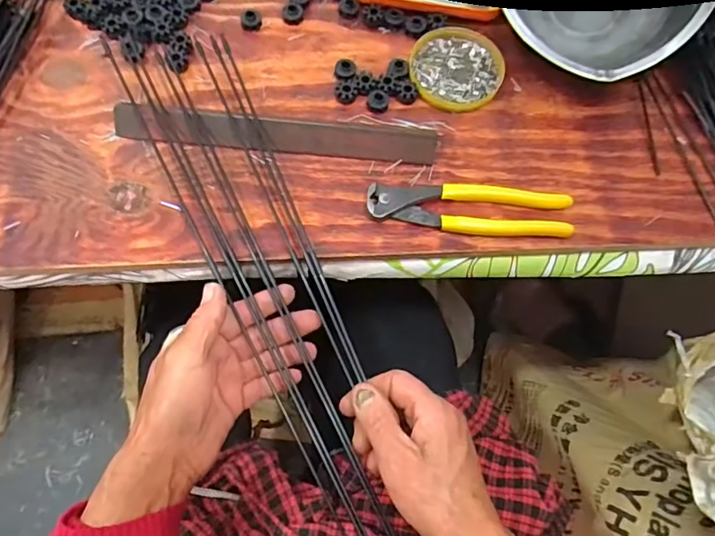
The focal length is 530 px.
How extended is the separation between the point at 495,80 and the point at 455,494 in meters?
0.353

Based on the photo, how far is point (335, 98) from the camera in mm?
474

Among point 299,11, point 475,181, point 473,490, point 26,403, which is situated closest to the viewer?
point 473,490

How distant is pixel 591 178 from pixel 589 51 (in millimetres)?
135

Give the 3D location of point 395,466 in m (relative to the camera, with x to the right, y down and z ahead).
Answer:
(0.024, 0.123, 0.329)

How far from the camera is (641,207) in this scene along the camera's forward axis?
0.451 meters

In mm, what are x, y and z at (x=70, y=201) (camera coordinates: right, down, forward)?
(-231, -54, 426)

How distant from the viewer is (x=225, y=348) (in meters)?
0.391

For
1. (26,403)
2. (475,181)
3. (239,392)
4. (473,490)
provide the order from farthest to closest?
1. (26,403)
2. (475,181)
3. (239,392)
4. (473,490)

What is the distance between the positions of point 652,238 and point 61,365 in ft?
3.797

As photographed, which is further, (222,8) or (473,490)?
(222,8)

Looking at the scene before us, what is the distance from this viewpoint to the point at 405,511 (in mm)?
323

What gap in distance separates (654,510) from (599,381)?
1.230 ft

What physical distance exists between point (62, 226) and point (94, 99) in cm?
12.0

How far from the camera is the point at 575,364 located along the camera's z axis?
42.17 inches

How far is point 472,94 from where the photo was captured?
0.476 m

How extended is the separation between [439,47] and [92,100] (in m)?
0.313

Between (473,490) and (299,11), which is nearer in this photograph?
(473,490)

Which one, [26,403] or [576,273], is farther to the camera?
[26,403]

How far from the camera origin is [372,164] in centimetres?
45.1

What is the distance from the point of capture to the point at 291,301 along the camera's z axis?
40.7cm

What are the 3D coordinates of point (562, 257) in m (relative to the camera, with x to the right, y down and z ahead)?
(0.176, -0.009, 0.455)

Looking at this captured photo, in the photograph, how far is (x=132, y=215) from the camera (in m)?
0.424
